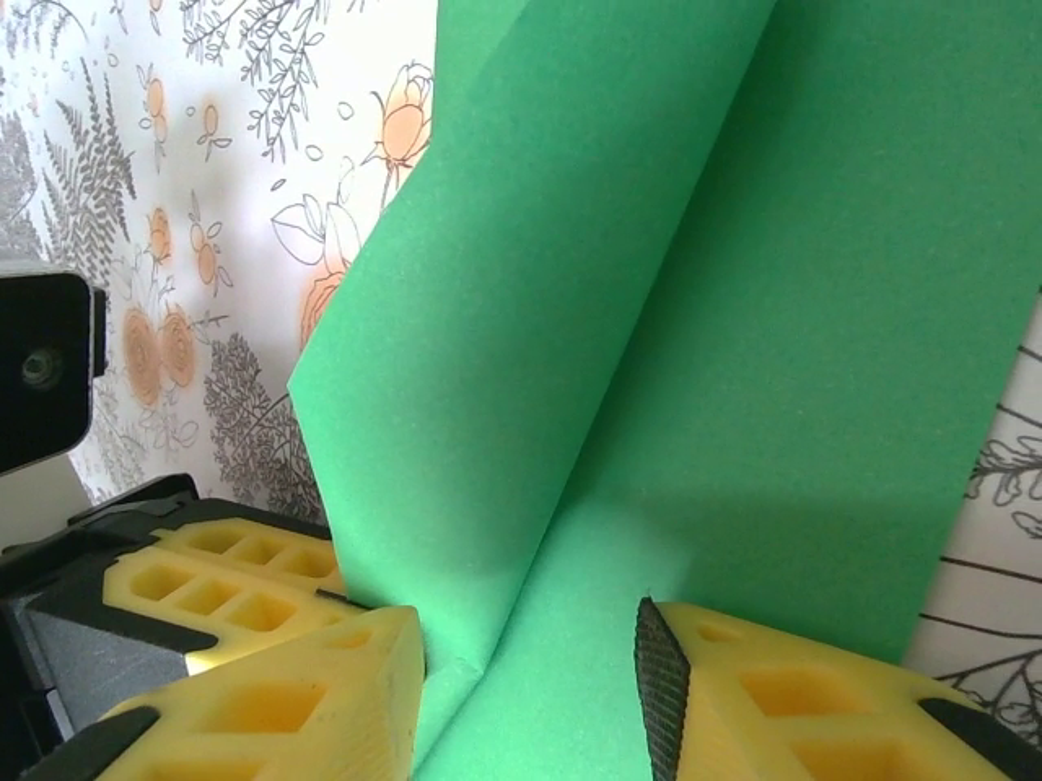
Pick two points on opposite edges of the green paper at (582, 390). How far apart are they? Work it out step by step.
Actual size ≈ 8.9 cm
Opposite edges: (292, 390), (998, 390)
Size in the image = 998 - 292 = 706 px
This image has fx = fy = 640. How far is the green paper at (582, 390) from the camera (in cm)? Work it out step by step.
Depth = focal length × actual size / size in the image = 640 × 8.9 / 706 = 8.1 cm
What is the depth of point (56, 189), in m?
0.301
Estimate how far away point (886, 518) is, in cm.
7.7
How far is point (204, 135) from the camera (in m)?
0.187
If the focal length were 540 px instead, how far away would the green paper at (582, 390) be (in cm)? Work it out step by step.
Depth = focal length × actual size / size in the image = 540 × 8.9 / 706 = 6.8 cm
